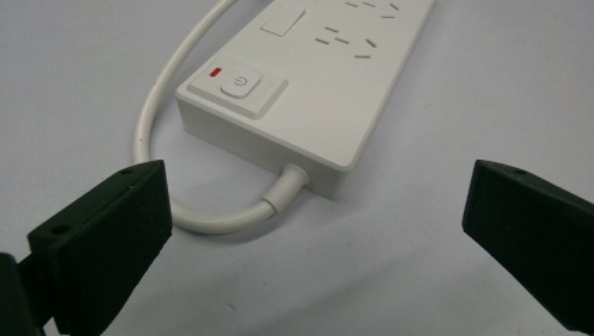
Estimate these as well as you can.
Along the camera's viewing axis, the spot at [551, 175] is 15.4 centimeters out.
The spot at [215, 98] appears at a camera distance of 13.2 centimeters.
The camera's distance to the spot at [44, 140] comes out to 14.4 centimeters.
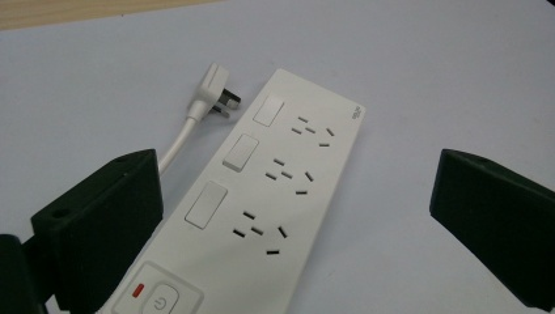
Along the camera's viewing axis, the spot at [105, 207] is 6.6 centimeters out.
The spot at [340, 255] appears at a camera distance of 19.7 centimeters.
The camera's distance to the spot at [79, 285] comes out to 6.0 centimeters.
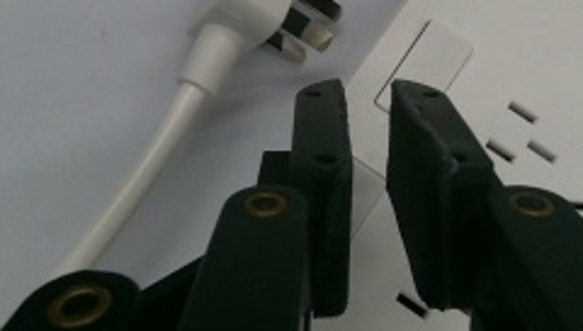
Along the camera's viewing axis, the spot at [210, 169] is 15.1 centimeters out.
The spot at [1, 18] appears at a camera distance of 15.7 centimeters.
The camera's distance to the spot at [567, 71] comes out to 13.4 centimeters.
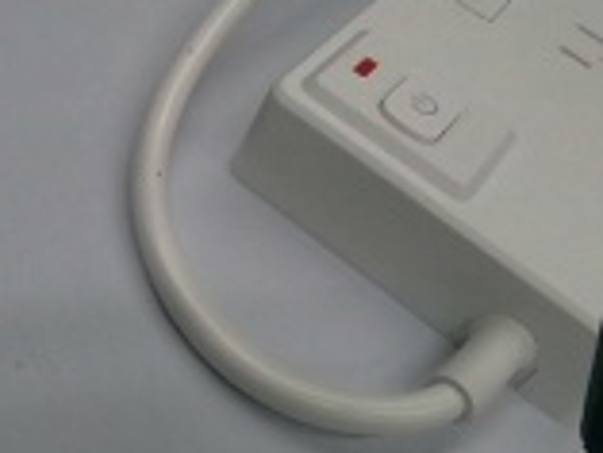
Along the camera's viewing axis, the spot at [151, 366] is 14.4 centimeters out.
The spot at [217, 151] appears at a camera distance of 18.2 centimeters.
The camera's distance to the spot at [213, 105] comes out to 19.1 centimeters.
